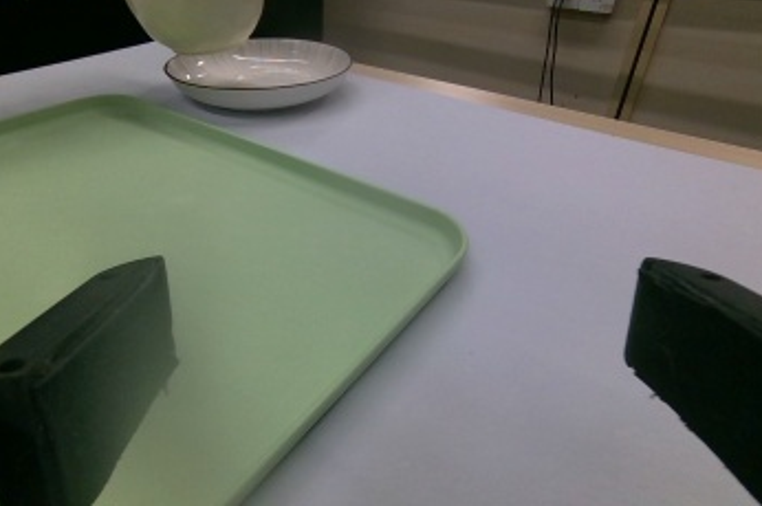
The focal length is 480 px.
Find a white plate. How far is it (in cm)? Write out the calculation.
Location: (276, 71)
Opposite edges: (168, 74), (344, 74)
Size in pixels = 344 − 168 = 176 px
Real size ≈ 17.1 cm
Depth = focal length × real size / size in pixels = 480 × 17.1 / 176 = 46.6 cm
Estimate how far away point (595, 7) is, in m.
1.275
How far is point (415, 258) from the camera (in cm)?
25.5
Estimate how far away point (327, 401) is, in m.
0.173
